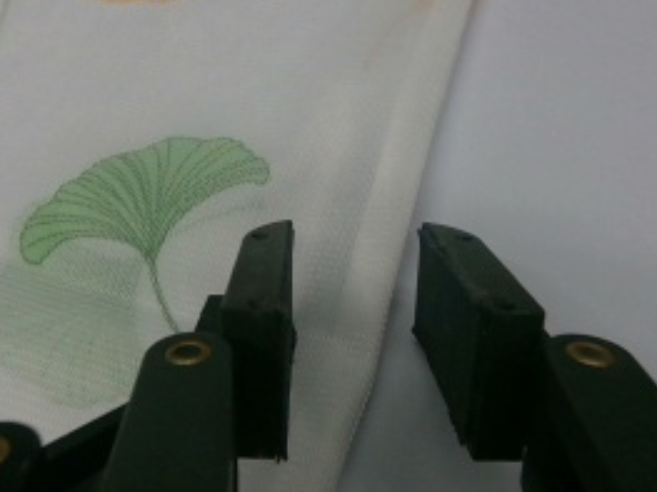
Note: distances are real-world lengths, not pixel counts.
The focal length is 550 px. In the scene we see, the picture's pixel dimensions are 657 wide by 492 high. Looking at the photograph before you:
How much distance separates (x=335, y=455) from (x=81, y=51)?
0.470ft

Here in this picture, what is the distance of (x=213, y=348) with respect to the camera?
70 mm

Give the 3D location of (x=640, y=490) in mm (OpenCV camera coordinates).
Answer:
(28, 22, 51)

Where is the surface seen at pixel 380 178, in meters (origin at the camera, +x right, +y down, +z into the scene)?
(0.012, -0.016, 0.130)

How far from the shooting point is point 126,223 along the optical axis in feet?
0.43

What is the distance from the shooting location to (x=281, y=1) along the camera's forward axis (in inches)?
6.86

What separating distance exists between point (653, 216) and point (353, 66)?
90 mm

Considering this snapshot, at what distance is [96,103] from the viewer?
158mm

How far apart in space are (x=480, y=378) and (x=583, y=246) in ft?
0.26

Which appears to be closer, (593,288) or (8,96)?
(593,288)

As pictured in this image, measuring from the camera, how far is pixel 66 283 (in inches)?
4.80

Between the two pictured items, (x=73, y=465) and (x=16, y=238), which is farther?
(x=16, y=238)

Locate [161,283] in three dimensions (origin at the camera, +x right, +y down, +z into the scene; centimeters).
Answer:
(-3.8, 0.8, 12.1)

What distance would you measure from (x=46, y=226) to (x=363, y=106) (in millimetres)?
88

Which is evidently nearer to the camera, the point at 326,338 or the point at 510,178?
the point at 326,338

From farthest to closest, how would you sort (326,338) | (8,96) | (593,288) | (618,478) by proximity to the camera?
(8,96), (593,288), (326,338), (618,478)

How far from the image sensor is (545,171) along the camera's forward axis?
14.9 cm

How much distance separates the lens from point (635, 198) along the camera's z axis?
0.14 meters

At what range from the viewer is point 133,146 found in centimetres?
14.7

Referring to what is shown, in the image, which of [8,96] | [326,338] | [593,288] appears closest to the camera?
[326,338]

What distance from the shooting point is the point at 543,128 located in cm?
15.4

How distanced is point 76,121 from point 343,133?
7.9 centimetres
